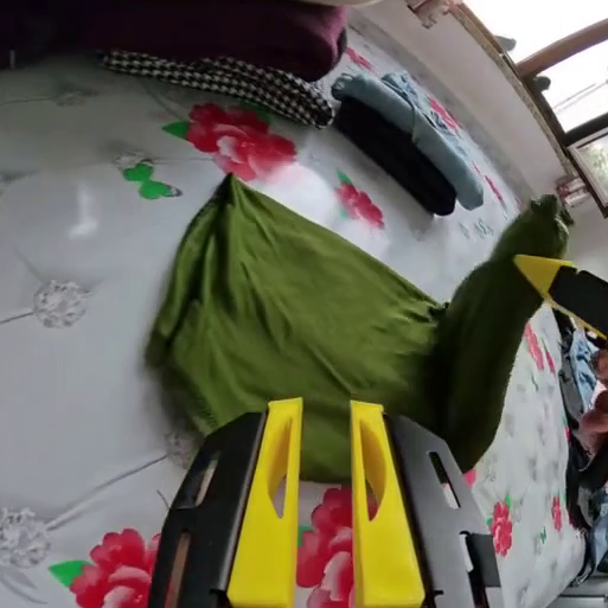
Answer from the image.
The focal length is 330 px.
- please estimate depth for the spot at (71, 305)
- The range from the camera to the spot at (71, 305) is 0.186 meters.
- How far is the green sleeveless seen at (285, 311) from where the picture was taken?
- The camera is separated from the green sleeveless seen at (285, 311) by 0.264 meters.
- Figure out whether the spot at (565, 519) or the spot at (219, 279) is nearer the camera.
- Looking at the spot at (219, 279) and the spot at (565, 519), what sits nearer the lens is the spot at (219, 279).
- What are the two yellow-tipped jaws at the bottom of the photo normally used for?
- They are used to grip and pick up objects.
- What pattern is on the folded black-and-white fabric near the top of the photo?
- Houndstooth-like check
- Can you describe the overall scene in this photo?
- A green garment is spread out on a pale surface printed with flowers, with one side being lifted near a second yellow-tipped gripper. Folded clothes lie along the far side, and more clothing is heaped at the right. A window lets in light at the upper right, and a yellow and black gripper reaches in from the bottom.
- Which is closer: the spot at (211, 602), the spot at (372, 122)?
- Between the spot at (211, 602) and the spot at (372, 122), the one more in the foreground is the spot at (211, 602).
